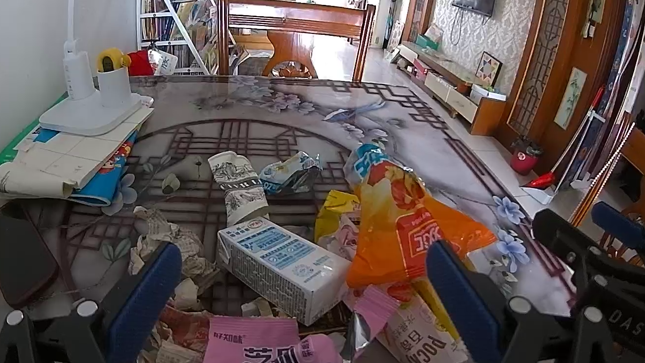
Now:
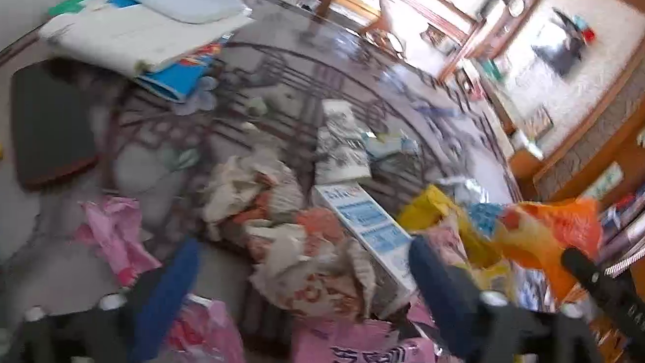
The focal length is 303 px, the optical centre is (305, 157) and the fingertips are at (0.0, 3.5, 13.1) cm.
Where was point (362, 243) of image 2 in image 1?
[263, 264]
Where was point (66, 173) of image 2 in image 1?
[39, 288]
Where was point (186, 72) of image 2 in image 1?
[106, 178]
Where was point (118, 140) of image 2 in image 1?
[70, 251]
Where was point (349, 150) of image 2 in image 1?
[240, 191]
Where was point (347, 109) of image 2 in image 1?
[232, 157]
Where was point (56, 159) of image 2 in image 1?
[29, 280]
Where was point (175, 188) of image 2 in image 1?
[118, 274]
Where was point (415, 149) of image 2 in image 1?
[315, 161]
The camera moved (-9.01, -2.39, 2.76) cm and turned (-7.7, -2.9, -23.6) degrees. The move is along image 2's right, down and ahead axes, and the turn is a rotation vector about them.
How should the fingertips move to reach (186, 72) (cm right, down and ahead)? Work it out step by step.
In image 1: (106, 178)
Lens distortion: too large to triangulate
Depth ≈ 31.0 cm
Right of the camera ≈ -13.3 cm
Down from the camera ≈ -9.5 cm
From the fingertips = (right, down, depth) - fingertips = (-13.3, -9.5, 31.0) - (0.0, 3.5, 13.1) = (-13.3, -13.0, 17.9) cm
Is that point where the fingertips would close? no
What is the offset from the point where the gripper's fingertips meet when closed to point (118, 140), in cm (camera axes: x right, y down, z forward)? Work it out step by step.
In image 1: (70, 251)
Lens distortion: too large to triangulate
Depth ≈ 23.6 cm
Right of the camera ≈ -16.9 cm
Down from the camera ≈ -1.6 cm
From the fingertips = (right, down, depth) - fingertips = (-16.9, -1.6, 23.6) - (0.0, 3.5, 13.1) = (-16.9, -5.1, 10.5) cm
Is that point where the fingertips would close? no
